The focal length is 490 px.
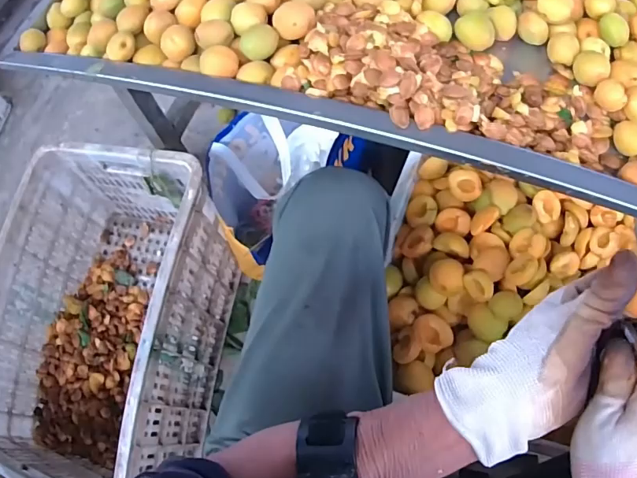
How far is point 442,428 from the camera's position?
9.92 inches

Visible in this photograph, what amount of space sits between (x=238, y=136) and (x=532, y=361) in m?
0.66

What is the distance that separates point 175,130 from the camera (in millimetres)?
889

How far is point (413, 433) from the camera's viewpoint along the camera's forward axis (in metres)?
0.26

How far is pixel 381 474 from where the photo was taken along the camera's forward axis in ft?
0.84

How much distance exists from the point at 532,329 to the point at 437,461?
0.10 meters

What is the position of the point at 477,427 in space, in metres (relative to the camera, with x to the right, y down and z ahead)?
(0.084, 0.104, 0.240)

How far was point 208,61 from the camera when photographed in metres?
0.50

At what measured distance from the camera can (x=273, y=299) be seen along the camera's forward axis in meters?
0.43

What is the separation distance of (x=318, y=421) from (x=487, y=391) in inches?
4.04

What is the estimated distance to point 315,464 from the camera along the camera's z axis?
10.27 inches

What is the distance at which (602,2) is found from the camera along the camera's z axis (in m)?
0.47

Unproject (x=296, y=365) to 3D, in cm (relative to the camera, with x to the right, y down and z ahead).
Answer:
(-2.2, 11.1, 41.8)

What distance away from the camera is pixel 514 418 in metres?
0.24

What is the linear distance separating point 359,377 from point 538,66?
17.18 inches

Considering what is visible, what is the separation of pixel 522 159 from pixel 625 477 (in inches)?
11.64

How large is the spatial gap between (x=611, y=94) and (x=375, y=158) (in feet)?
1.46

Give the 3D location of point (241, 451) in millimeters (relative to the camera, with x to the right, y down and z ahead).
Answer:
(-52, 129, 276)
